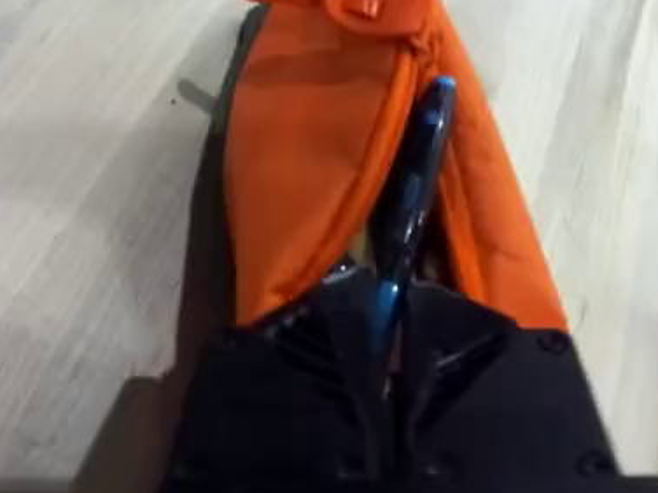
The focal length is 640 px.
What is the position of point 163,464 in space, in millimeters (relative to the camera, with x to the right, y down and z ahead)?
(-54, 72, 217)

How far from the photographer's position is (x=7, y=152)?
0.215 m

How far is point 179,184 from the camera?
0.241 meters

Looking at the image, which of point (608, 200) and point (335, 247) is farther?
point (608, 200)

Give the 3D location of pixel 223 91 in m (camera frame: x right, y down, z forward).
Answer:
(-0.041, -0.061, 0.258)

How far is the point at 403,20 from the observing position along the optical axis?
0.685 feet

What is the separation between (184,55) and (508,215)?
5.45 inches

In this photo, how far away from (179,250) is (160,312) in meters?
0.023

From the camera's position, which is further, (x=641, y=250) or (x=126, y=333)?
(x=641, y=250)

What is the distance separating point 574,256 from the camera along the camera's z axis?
34.4cm

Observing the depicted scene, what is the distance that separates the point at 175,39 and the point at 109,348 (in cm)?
12.0

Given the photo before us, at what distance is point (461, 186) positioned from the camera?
0.215 meters

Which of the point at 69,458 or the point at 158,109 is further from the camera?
the point at 158,109

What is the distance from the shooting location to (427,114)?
0.676ft

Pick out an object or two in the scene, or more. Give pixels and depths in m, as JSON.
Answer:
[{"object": "dark pen", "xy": [415, 152], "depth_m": 0.204}, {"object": "bag", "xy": [307, 170], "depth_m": 0.207}]

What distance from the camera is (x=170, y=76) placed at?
0.249 meters

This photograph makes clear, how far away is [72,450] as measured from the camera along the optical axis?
0.674 ft

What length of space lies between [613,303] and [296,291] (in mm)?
233
